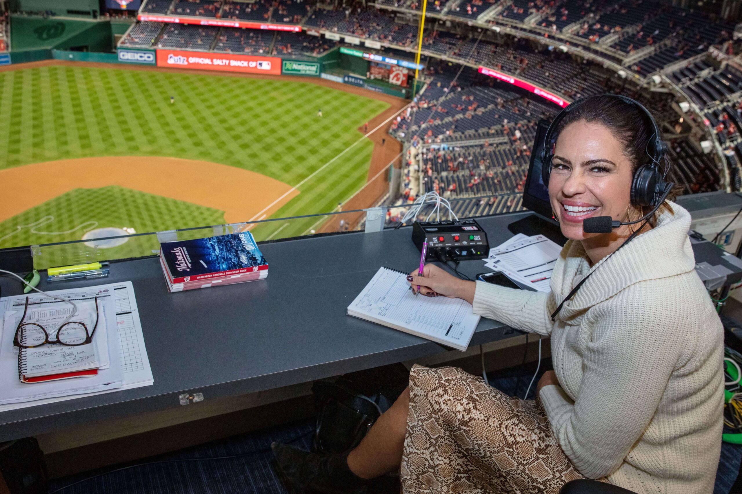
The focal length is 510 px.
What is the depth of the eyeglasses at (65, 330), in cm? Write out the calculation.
Edge pixels: (19, 323), (97, 323)
Actual size across the line of sight ~ 20.1 cm
Size in the image = 97 - 19 = 78 px
Distance = focal length * actual size / size in the image = 510 * 20.1 / 78 = 131.4 cm
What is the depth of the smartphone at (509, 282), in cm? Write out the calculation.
Edge pixels: (476, 275), (536, 290)
Actual size across the line of sight ~ 22.4 cm
Size in the image = sqrt((536 - 476)**2 + (290 - 275)**2) = 62 px
Distance = focal length * actual size / size in the image = 510 * 22.4 / 62 = 184.3 cm
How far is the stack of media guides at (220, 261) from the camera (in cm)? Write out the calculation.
Edge pixels: (162, 267), (262, 254)
Actual size across the line of sight ~ 33.3 cm
Size in the image = sqrt((262 - 162)**2 + (267 - 254)**2) = 101 px
Distance = focal length * actual size / size in the image = 510 * 33.3 / 101 = 168.1 cm
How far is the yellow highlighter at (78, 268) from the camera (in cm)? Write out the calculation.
Edge pixels: (47, 272), (108, 263)
Actual size across the line of sight ~ 19.6 cm
Size in the image = sqrt((108 - 47)**2 + (272 - 263)**2) = 62 px
Distance = focal length * actual size / size in the image = 510 * 19.6 / 62 = 161.2 cm
